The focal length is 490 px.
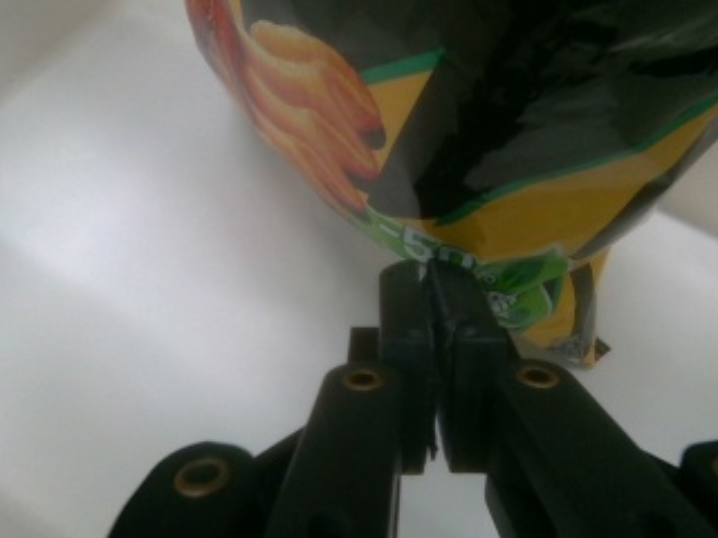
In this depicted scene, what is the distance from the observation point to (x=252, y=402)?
0.141m

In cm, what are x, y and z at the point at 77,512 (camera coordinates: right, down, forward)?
(-7.4, 6.4, 13.0)

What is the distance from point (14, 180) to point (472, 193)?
0.164 m

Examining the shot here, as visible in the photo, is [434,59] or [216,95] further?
[216,95]

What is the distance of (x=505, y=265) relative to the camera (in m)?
0.088

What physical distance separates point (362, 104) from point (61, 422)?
4.95 inches

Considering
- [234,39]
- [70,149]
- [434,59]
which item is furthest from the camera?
[70,149]

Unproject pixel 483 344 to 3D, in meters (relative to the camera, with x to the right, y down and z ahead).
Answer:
(0.020, 0.012, 0.075)

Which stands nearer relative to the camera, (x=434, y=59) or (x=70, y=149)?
(x=434, y=59)

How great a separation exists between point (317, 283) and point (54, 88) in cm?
12.5

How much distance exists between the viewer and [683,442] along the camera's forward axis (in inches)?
5.34

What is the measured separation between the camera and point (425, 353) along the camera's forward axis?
7.8cm

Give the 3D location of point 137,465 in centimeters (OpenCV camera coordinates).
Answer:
(-6.0, 5.3, 13.4)

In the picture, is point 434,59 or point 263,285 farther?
point 263,285

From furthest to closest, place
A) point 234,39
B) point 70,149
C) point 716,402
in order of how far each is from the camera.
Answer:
point 70,149 → point 716,402 → point 234,39

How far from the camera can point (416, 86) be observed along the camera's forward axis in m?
0.064

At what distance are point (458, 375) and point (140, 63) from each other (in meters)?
0.178

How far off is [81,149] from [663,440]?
209mm

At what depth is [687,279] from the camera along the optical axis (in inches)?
6.07

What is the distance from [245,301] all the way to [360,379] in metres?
0.087

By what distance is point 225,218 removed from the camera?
164mm

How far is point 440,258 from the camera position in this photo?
94mm

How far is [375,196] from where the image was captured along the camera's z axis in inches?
3.44
